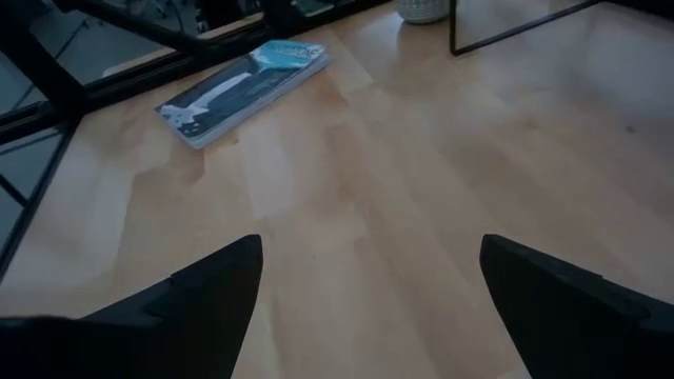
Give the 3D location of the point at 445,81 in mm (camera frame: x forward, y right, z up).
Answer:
(375, 117, 121)

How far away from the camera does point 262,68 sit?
1.582ft

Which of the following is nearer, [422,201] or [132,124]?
[422,201]

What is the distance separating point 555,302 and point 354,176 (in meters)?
0.238

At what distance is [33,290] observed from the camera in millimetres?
302

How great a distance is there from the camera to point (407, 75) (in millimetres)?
402

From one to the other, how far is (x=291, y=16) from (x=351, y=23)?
3.86 inches

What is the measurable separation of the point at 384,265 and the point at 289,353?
84 mm

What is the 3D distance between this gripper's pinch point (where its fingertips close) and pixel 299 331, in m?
0.137

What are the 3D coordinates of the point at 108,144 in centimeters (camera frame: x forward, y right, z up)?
(45.9, -31.3, 6.3)

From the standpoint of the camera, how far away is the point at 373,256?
0.246m

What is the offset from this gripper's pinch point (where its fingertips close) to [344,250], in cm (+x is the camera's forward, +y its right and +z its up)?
(14.5, -0.7, -2.5)

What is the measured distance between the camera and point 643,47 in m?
0.335

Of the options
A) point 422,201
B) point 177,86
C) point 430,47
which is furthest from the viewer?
point 177,86

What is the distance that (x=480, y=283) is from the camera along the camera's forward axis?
0.702 ft

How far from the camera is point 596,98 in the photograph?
30.3 cm

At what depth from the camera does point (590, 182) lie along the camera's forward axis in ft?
0.806

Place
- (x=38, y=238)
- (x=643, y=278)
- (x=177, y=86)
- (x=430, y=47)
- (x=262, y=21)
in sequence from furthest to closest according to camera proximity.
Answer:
(x=262, y=21)
(x=177, y=86)
(x=430, y=47)
(x=38, y=238)
(x=643, y=278)

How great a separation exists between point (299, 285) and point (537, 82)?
30.1cm

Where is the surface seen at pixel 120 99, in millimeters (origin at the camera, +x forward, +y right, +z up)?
(552, -357, 149)

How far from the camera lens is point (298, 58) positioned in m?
0.469

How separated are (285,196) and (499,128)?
0.201 meters

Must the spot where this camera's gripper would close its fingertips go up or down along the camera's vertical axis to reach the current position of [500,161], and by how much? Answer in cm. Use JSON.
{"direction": "up", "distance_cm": 4.3}

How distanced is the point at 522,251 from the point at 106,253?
0.348 meters

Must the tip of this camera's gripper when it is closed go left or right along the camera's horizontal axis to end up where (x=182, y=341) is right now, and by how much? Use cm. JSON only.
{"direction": "left", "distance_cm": 3.9}

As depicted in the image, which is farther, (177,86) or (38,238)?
(177,86)
